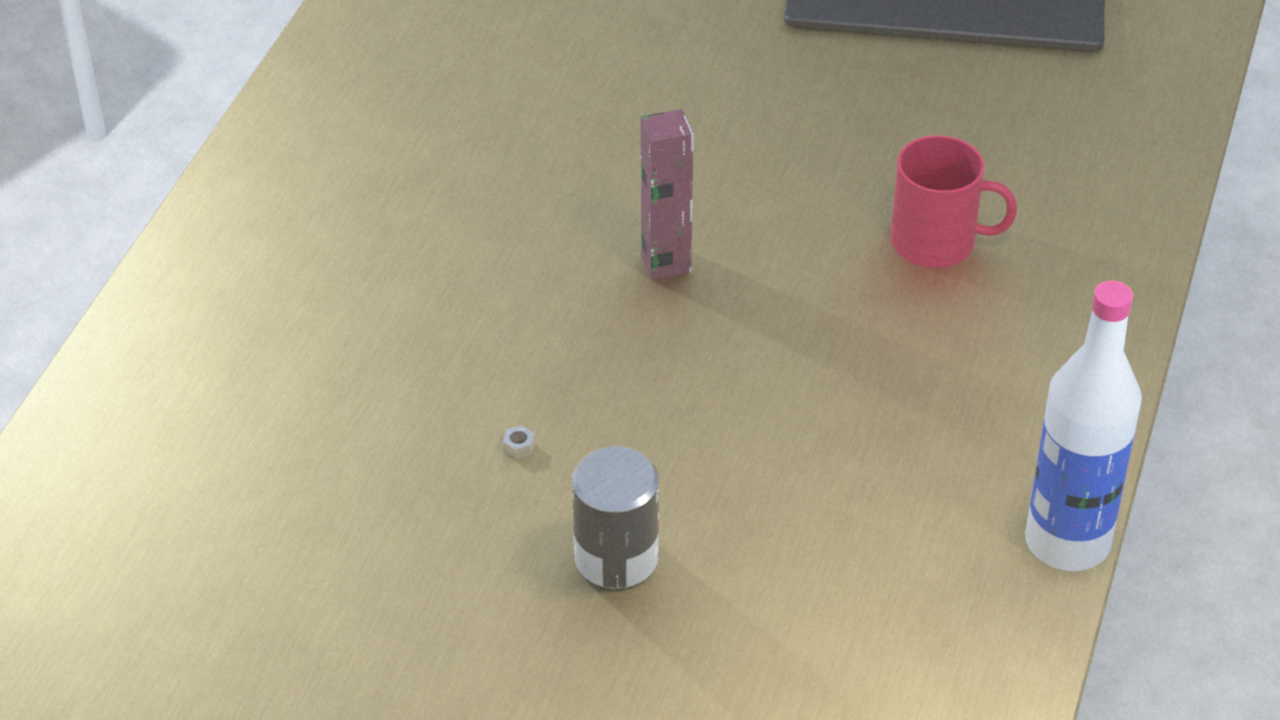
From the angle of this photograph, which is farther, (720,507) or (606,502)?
(720,507)

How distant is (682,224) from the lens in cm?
238.9

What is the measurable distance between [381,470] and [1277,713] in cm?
124.3

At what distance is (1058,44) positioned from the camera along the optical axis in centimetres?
267.5

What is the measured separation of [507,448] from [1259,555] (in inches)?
48.87

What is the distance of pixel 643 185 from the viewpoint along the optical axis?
2.378 metres

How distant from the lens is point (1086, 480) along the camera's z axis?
209.0 cm

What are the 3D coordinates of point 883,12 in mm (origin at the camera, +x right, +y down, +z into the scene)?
(265, -378, 2706)

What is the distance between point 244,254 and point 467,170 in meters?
0.248

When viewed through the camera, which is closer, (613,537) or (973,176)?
(613,537)

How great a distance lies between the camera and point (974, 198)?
239.8 cm

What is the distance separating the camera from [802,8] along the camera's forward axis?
2711 millimetres

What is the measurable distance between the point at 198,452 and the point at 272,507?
3.93 inches

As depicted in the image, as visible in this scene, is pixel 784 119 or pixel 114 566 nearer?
pixel 114 566

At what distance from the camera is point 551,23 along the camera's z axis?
271.3 cm

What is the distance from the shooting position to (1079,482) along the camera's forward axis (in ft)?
6.867

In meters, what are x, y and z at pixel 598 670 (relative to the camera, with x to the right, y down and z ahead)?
(-0.035, 0.262, 2.101)

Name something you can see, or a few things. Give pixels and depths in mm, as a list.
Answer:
- nut (518, 436): 2280 mm
- mug (941, 201): 2381 mm
